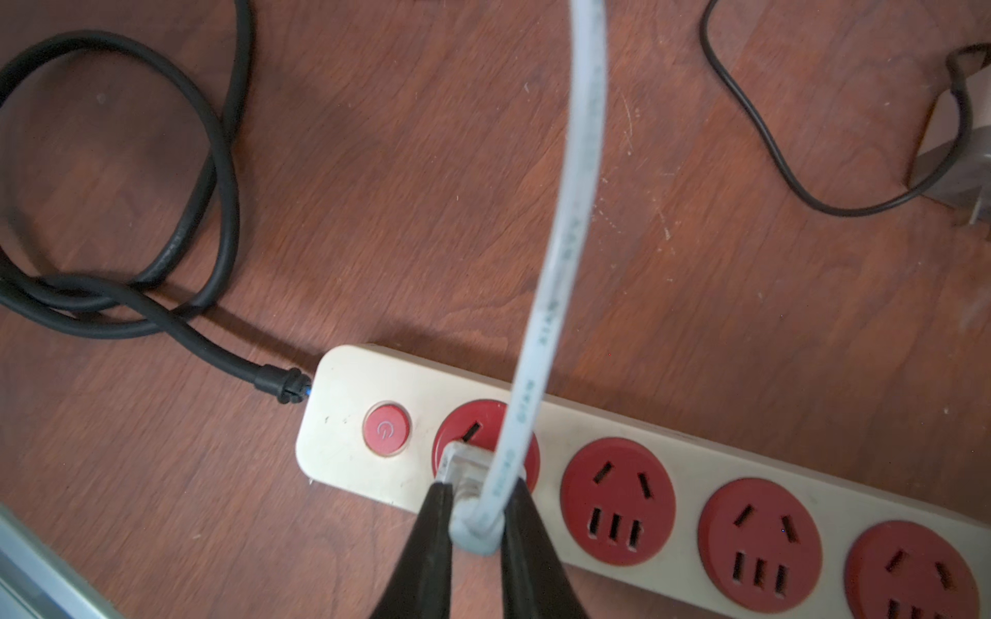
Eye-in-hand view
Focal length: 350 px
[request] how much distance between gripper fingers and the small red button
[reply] about 41 mm
